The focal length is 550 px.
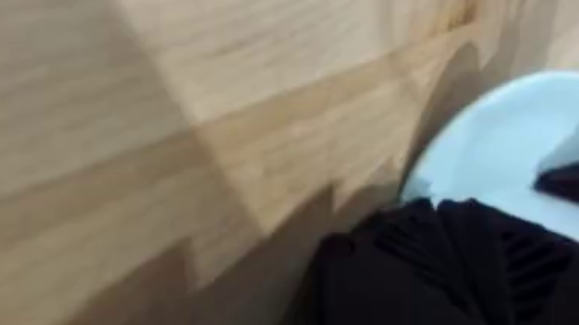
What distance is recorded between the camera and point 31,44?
0.201 ft

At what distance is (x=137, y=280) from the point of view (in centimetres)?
9.0

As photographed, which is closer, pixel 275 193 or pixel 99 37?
pixel 99 37

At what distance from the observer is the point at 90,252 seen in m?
0.08

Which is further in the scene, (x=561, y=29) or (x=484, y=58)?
(x=561, y=29)

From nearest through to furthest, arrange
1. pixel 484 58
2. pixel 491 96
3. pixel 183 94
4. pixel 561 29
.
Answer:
1. pixel 183 94
2. pixel 491 96
3. pixel 484 58
4. pixel 561 29

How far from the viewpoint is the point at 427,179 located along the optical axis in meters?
0.20

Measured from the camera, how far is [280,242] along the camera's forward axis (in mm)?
130

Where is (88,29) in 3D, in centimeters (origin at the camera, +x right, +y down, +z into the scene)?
(-2.4, -1.6, 6.7)

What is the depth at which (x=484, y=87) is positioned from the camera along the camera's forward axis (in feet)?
0.90

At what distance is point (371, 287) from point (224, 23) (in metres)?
0.08

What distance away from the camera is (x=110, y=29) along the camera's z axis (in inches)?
2.74

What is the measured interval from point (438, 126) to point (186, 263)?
143mm

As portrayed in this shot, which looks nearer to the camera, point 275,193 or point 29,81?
point 29,81

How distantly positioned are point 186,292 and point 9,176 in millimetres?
46

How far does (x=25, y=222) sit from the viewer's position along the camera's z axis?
0.223 ft

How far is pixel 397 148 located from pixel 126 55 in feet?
0.44

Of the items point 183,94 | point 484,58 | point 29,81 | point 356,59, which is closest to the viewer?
point 29,81

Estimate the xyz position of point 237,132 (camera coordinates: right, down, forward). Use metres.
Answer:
(-0.009, -0.005, 0.101)

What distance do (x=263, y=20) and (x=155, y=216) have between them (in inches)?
1.50

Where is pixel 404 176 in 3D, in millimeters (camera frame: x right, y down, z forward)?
(43, 5, 202)

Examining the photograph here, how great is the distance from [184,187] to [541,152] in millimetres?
173

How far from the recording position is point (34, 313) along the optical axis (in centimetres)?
7.4
